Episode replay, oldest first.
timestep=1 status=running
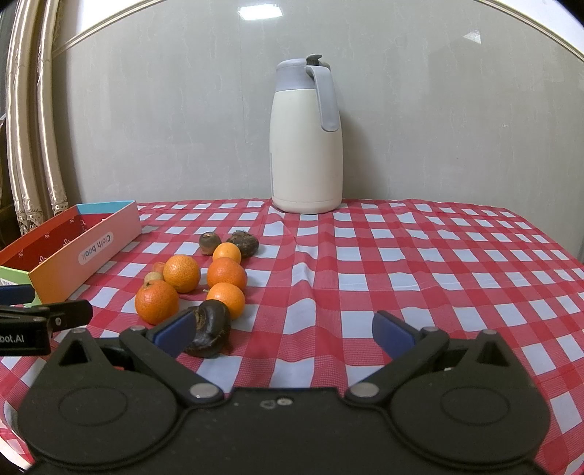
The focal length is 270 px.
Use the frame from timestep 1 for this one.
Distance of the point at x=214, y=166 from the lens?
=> 58.1 cm.
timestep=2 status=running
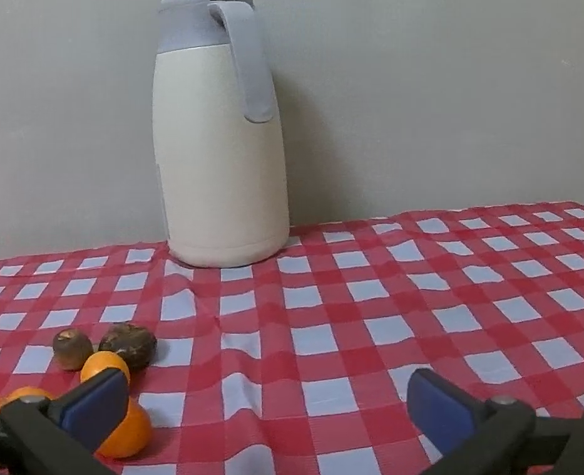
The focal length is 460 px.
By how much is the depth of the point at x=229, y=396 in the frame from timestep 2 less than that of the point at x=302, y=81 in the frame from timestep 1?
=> 10.3 cm.
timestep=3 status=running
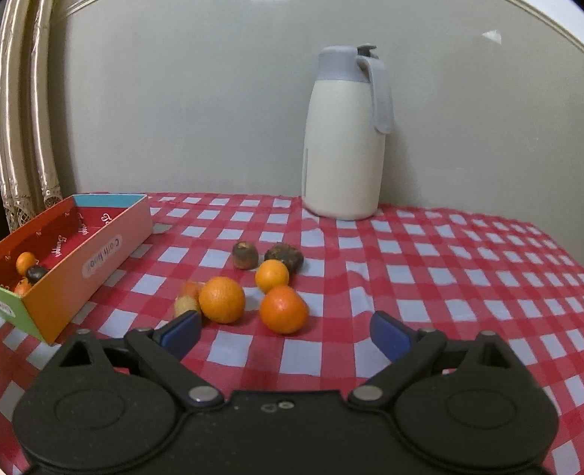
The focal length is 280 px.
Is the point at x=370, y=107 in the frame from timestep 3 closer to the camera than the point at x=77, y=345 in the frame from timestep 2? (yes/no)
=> No.
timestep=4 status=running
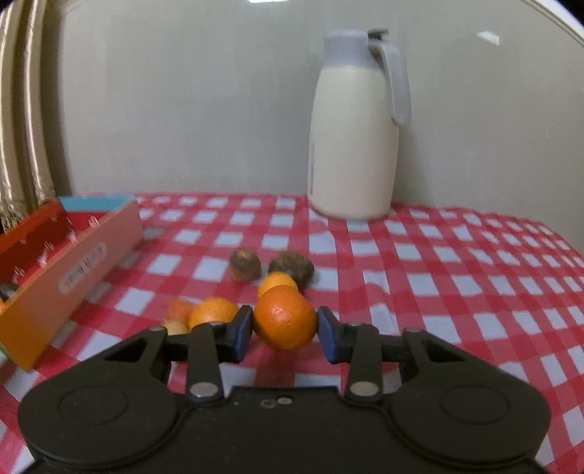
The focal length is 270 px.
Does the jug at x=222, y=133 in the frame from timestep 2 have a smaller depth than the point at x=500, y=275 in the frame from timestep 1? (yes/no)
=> No.
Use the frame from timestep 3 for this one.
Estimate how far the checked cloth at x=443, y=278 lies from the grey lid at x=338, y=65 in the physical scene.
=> 31.1 cm.
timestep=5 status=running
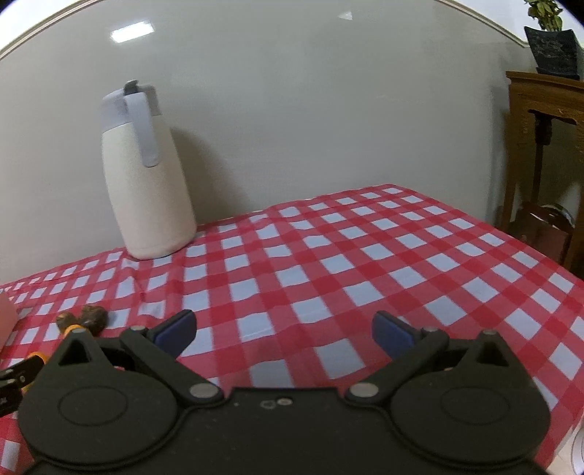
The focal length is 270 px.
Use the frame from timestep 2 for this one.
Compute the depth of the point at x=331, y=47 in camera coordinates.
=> 51.7 cm.
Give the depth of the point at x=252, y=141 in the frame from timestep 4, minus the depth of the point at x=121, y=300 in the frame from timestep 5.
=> 16.8 cm.
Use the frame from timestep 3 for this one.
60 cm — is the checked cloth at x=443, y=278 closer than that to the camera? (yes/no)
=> Yes.
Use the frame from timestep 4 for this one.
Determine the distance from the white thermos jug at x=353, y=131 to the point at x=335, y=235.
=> 13.3 cm.
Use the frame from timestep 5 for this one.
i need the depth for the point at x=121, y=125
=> 29.7 cm.
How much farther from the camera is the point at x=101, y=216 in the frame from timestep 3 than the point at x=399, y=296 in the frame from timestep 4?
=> 13.6 cm.
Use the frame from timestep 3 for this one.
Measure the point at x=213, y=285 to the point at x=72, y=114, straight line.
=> 69.2 cm.
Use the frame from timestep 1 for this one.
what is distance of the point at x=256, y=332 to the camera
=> 21.5 cm.
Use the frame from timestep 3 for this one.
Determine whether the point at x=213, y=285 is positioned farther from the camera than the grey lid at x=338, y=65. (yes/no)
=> No.
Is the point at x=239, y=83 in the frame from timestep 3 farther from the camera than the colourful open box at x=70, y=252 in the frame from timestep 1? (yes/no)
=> Yes.
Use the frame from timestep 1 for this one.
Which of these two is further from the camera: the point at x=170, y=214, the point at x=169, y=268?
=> The point at x=170, y=214.
